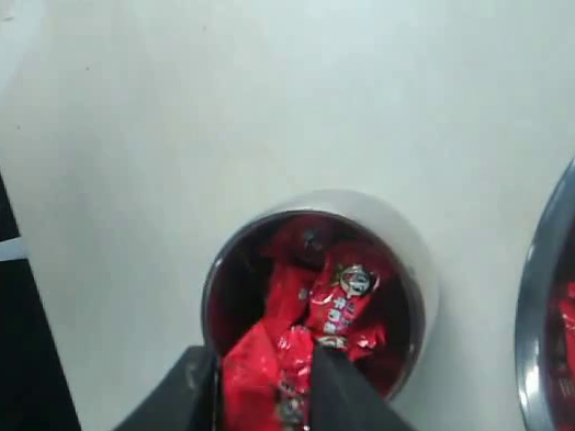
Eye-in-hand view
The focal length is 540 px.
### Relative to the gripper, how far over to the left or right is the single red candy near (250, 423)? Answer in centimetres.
left by 0.3

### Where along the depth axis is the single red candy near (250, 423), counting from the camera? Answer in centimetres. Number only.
10.8

